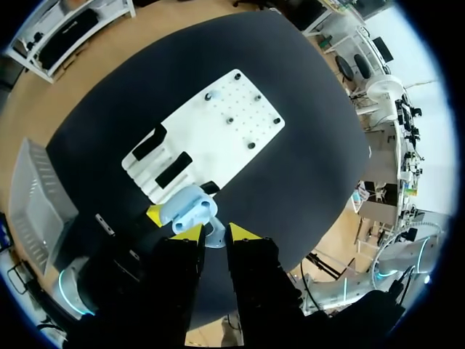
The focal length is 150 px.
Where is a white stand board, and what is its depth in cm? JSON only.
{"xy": [221, 131], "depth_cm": 27.2}
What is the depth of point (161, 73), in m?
0.25
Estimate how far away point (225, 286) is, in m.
0.29
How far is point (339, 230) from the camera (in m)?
1.24
